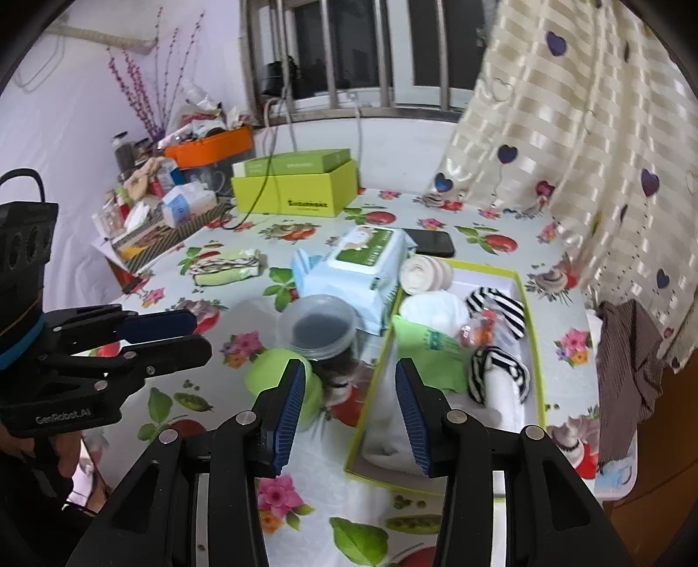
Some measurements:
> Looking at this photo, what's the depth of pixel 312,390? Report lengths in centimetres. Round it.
20cm
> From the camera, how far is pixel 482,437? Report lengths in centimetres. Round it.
6cm
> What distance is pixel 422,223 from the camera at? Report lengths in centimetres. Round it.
50cm
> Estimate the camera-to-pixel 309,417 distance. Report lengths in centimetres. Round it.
21cm
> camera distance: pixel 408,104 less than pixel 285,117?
yes
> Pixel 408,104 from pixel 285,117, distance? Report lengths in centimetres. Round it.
35cm
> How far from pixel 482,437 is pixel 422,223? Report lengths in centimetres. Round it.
49cm
